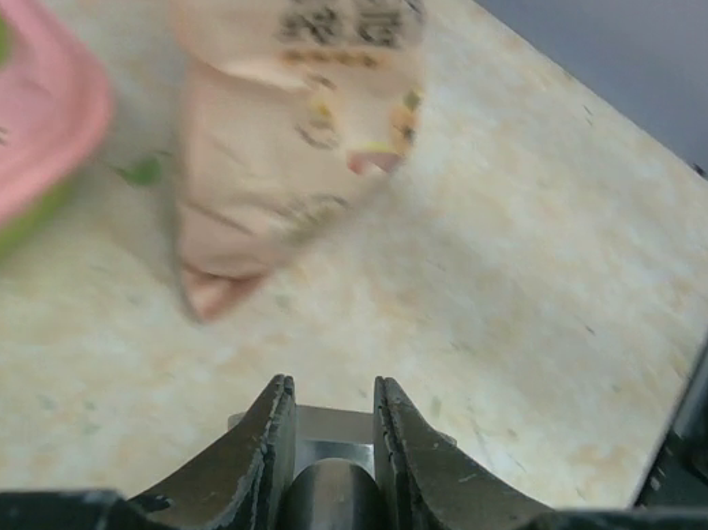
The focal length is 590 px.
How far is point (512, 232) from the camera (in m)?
0.492
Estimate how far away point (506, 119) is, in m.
0.565
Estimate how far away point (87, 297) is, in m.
0.358
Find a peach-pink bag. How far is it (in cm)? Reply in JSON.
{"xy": [303, 74], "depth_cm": 29.3}
